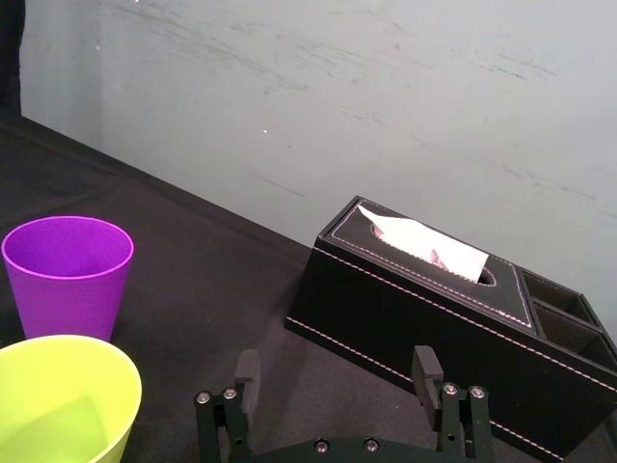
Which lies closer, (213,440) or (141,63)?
(213,440)

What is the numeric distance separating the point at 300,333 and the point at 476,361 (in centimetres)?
14.1

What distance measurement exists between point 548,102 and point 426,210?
237 millimetres

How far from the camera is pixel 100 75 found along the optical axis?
0.791 m

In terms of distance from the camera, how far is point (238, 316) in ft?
1.072

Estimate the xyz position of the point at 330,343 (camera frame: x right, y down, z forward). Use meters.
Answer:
(0.015, 0.090, 0.322)

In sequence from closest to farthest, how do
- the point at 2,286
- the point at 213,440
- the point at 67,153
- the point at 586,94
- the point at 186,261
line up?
the point at 213,440 → the point at 2,286 → the point at 186,261 → the point at 67,153 → the point at 586,94

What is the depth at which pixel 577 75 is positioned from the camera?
1.716 ft

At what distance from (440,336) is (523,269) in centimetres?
15.4

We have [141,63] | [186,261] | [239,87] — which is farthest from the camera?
[141,63]

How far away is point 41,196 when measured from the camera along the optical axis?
388 mm

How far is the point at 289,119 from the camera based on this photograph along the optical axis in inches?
27.02

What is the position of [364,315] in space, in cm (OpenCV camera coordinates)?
(4.1, 6.2, 30.0)

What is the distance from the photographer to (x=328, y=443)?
119mm

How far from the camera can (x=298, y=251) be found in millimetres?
451

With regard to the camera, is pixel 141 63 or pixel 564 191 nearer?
pixel 564 191

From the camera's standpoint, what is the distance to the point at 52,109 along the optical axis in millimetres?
867

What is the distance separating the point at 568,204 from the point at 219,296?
0.548 metres

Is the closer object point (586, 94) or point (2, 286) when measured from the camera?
point (2, 286)

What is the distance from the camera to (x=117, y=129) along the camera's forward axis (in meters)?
0.826

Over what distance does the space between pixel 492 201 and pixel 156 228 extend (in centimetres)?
51.1

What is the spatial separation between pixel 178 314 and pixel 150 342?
0.036 m

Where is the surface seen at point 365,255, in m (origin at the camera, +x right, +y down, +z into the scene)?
(0.040, 0.013, 0.287)
